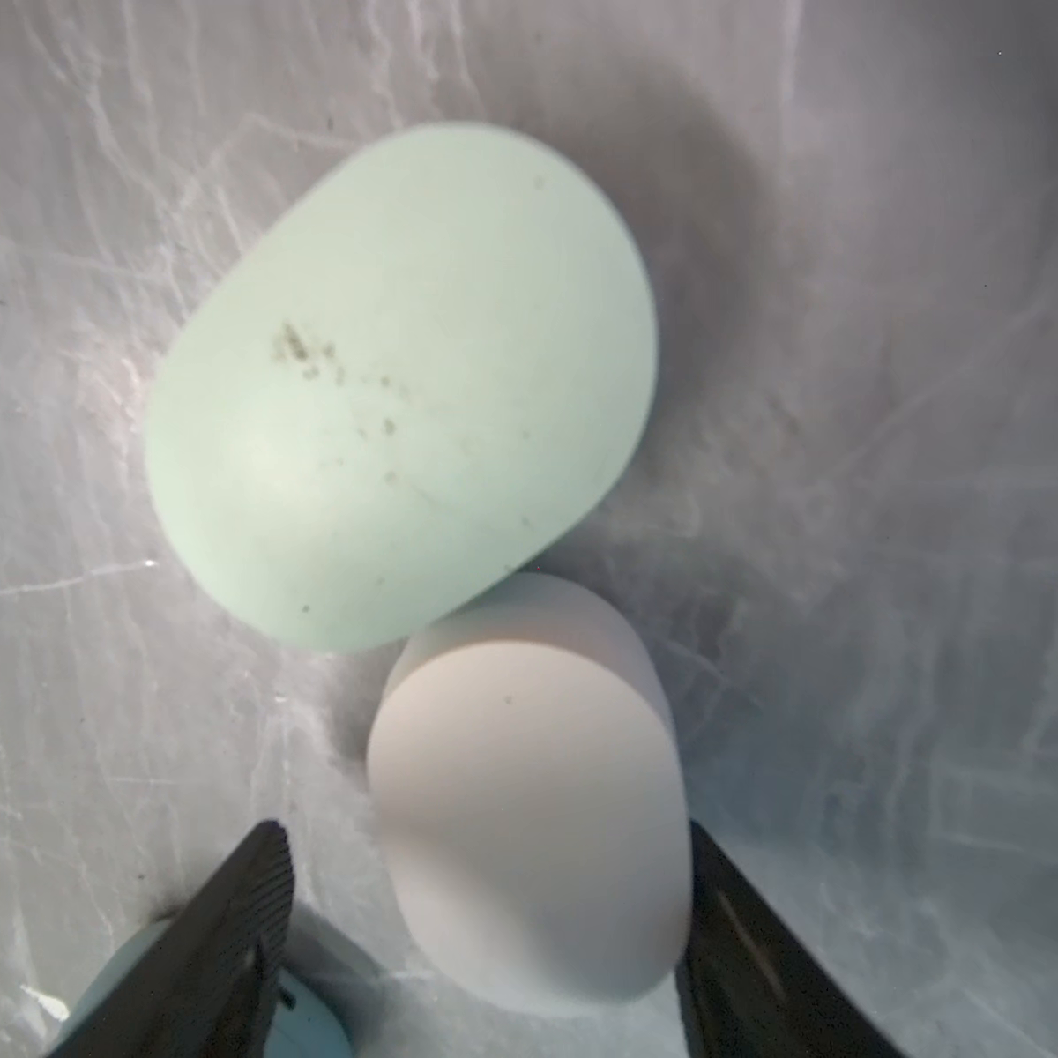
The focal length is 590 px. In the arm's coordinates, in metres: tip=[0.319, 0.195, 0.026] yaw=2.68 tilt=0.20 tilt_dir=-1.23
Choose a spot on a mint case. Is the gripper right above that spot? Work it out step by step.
Mint case: at (398, 384)
Spot straight below the gripper: (469, 850)
Gap right in the image ≈ -0.005 m
Gap up in the image ≈ 0.070 m
Image right, in the arm's axes = (cos(yaw), sin(yaw)) = (cos(2.68), sin(2.68)) = (-0.895, 0.445)
Image up, in the arm's axes = (-sin(yaw), cos(yaw)) = (-0.445, -0.895)
Move = gap right × image right + gap up × image up = -0.005 × (-0.895, 0.445) + 0.070 × (-0.445, -0.895) = (-0.027, -0.065) m
Goal = tip + move = (0.319, 0.195) + (-0.027, -0.065) = (0.292, 0.130) m
Distance to move = √((-0.027)² + (-0.065)²) = 0.070 m
Lined up (within 0.02 m)? 0.070 ≥ 0.02, so no
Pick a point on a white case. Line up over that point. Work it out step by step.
White case: at (528, 805)
Spot straight below the gripper: (469, 850)
Gap right in the image ≈ 0.009 m
Gap up in the image ≈ 0.022 m
Image right, in the arm's axes = (cos(yaw), sin(yaw)) = (cos(2.68), sin(2.68)) = (-0.895, 0.445)
Image up, in the arm's axes = (-sin(yaw), cos(yaw)) = (-0.445, -0.895)
Move = gap right × image right + gap up × image up = 0.009 × (-0.895, 0.445) + 0.022 × (-0.445, -0.895) = (-0.018, -0.016) m
Goal = tip + move = (0.319, 0.195) + (-0.018, -0.016) = (0.301, 0.179) m
Distance to move = √((-0.018)² + (-0.016)²) = 0.024 m
Lined up to begin with (within 0.02 m)? 0.024 ≥ 0.02, so no
